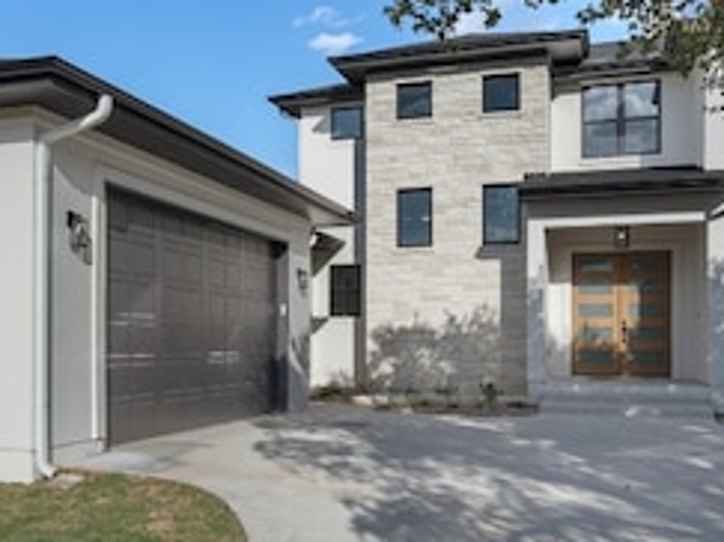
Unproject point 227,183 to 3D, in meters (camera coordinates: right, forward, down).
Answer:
(-1.83, 10.60, -1.12)

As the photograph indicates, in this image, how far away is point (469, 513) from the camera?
611 cm

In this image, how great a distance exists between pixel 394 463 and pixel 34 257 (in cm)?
412

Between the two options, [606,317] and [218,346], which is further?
[606,317]

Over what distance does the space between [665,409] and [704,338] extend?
226cm

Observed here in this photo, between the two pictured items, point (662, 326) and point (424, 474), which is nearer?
point (424, 474)

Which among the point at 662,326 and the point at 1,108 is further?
the point at 662,326

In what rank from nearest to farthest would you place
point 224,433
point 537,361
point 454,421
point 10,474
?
point 10,474 → point 224,433 → point 454,421 → point 537,361

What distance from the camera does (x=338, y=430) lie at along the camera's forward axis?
1061 cm

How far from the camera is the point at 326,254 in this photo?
1772 centimetres

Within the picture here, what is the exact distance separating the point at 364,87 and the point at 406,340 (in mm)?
5753

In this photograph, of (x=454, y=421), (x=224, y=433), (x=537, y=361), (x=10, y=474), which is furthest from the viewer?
(x=537, y=361)

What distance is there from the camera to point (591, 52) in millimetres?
17961

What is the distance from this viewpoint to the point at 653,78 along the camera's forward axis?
54.3ft

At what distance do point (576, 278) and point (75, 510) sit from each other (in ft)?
42.3

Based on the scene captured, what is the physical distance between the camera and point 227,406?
11.1 meters

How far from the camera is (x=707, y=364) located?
575 inches

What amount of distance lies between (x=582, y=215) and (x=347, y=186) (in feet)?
19.0

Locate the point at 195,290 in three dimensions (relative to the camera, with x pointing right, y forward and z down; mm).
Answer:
(-2229, 10289, 294)

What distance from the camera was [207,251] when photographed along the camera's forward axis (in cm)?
1064

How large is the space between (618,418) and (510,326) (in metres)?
4.05

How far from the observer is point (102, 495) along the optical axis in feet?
21.2

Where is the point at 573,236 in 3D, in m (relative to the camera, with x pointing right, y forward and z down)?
(4.24, 16.87, -0.60)
